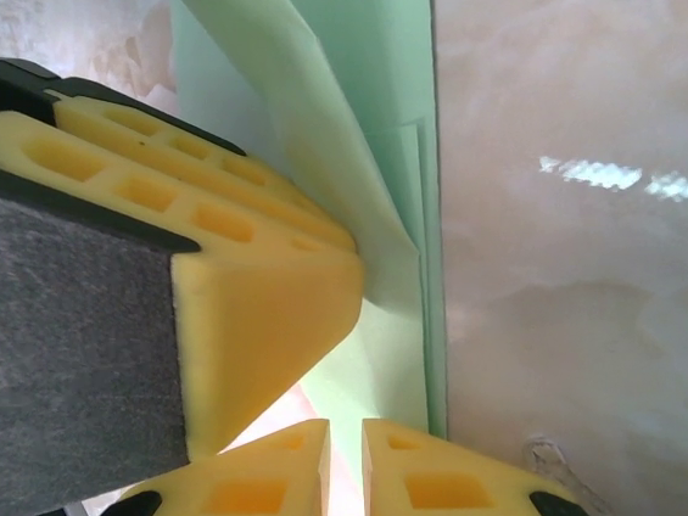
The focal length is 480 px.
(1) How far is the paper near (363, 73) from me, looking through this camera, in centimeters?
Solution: About 9.0 centimeters.
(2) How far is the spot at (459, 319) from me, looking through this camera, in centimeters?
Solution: About 8.1 centimeters.
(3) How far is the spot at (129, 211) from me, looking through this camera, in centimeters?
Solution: About 6.1 centimeters.
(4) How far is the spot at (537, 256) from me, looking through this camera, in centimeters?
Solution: About 7.0 centimeters.
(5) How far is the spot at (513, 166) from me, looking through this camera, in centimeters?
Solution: About 7.1 centimeters.
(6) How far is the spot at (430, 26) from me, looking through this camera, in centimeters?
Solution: About 7.9 centimeters.
